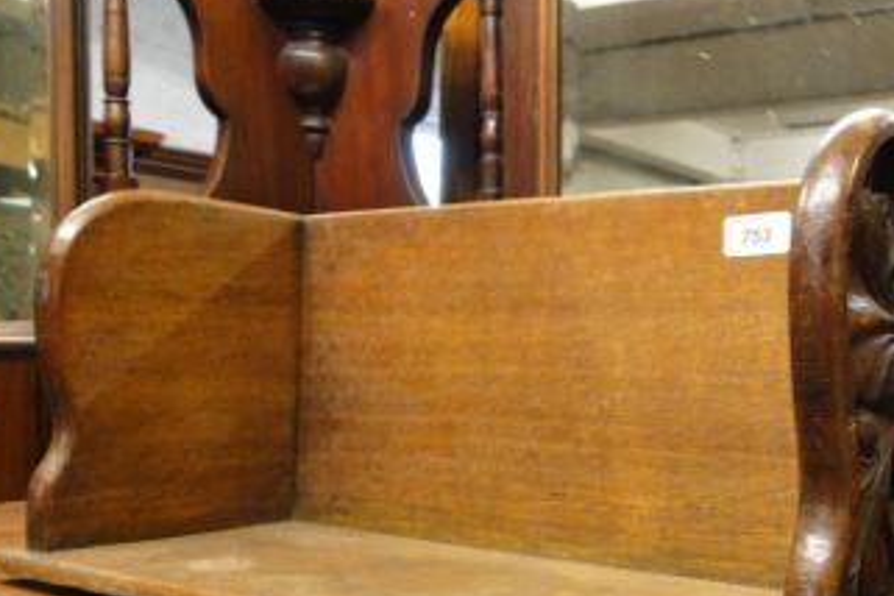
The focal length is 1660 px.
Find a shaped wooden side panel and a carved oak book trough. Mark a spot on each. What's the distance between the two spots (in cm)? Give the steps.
Shaped wooden side panel: pixel (165, 369), depth ≈ 92.6 cm
Carved oak book trough: pixel (550, 438), depth ≈ 89.8 cm
Gap across the image ≈ 21.9 cm
Depth gap = 92.6 - 89.8 = 2.8 cm
Distance = sqrt(gap across the image^2 + depth gap^2) = sqrt(21.9^2 + 2.8^2) = 22.1 cm
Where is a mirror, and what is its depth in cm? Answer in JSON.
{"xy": [758, 26], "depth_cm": 106.4}
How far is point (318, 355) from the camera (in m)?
1.006
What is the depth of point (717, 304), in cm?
84.2
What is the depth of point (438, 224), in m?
0.951
